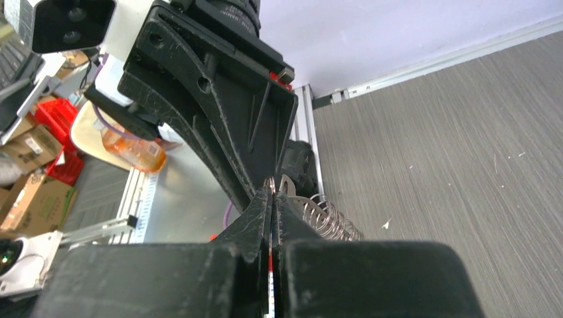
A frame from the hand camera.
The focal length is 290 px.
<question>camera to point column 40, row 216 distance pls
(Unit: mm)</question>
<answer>2139 millimeters</answer>
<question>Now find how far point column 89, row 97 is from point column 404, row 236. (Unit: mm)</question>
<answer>544 millimeters</answer>
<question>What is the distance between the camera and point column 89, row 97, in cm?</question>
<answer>43.1 centimeters</answer>
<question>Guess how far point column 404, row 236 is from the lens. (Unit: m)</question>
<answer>0.473 meters</answer>
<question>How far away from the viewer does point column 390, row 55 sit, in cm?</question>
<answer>69.0 centimeters</answer>
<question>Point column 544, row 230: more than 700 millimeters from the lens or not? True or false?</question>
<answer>False</answer>
